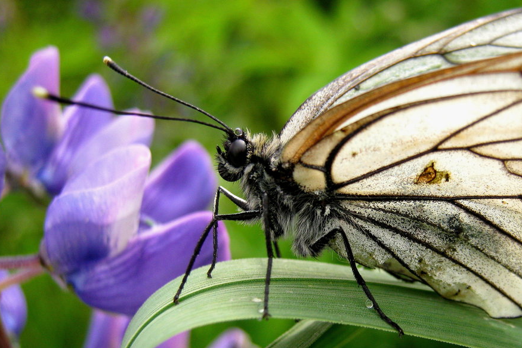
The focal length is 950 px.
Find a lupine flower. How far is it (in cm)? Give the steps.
Location: (130, 225)
Edge pixels: (59, 275), (209, 166)
Apparent size = √((209 − 59)² + (275 − 166)²) = 185 px
Physical size ≈ 1.4 cm
Distance from the camera = focal length × physical size ÷ apparent size = 950 × 1.4 ÷ 185 = 7.2 cm
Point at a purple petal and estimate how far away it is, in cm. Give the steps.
Location: (147, 265)
Edge pixels: (81, 298), (221, 225)
Apparent size = √((221 − 81)² + (298 − 225)²) = 158 px
Physical size ≈ 1.2 cm
Distance from the camera = focal length × physical size ÷ apparent size = 950 × 1.2 ÷ 158 = 7.2 cm
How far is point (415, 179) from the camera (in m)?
0.08
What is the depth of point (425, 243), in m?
0.08
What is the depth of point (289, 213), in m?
0.08
